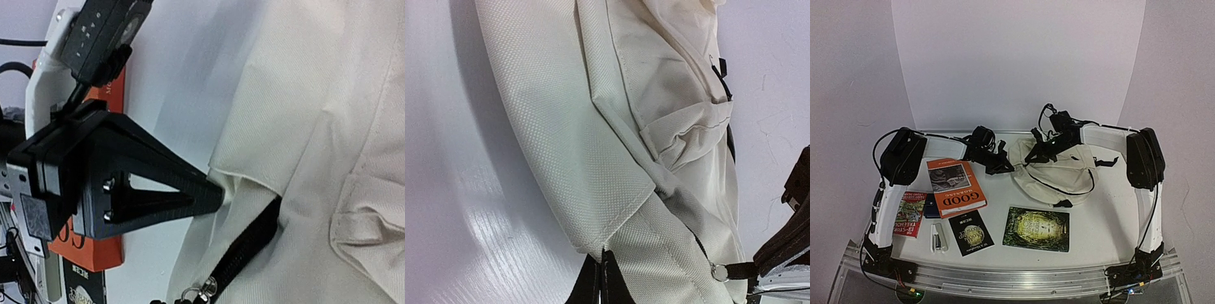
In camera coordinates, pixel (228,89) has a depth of 0.217 metres.
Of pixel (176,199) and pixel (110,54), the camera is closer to pixel (110,54).
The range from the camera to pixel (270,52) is 0.156 metres.
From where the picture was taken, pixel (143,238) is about 0.266 metres away.
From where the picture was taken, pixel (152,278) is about 0.256 metres away.
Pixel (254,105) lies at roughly 0.156 metres from the camera.
